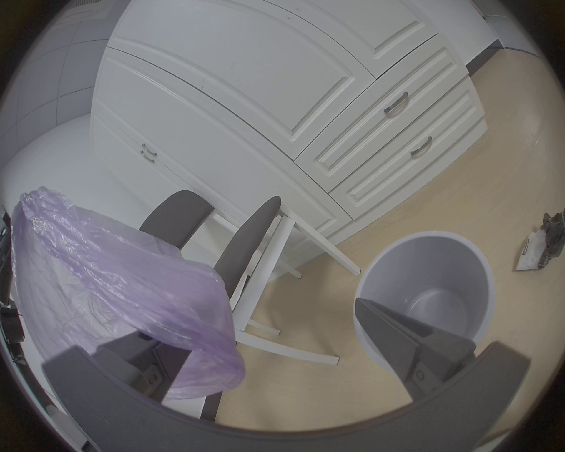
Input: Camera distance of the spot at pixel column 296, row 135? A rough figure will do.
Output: 0.47m or so.
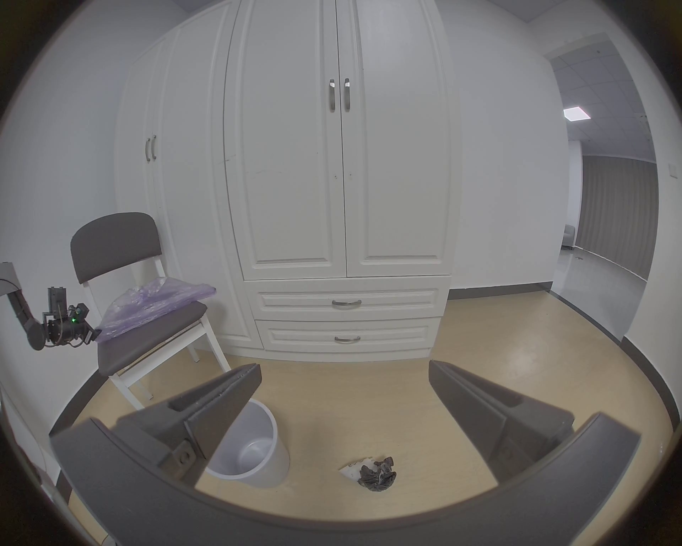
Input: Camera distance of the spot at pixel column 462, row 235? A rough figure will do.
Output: 1.11m or so.
